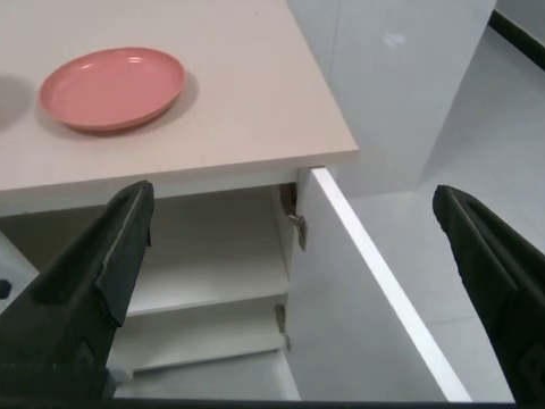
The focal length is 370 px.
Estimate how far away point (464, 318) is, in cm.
103.8
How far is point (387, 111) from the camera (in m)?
1.163
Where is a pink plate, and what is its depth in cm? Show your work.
Location: (115, 89)
Edges: (40, 105), (184, 73)
Size in the image = √((184 - 40)² + (105 - 73)²) = 148 px
Real size ≈ 16.7 cm
Depth = focal length × real size / size in the image = 370 × 16.7 / 148 = 41.8 cm
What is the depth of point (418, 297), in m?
1.082
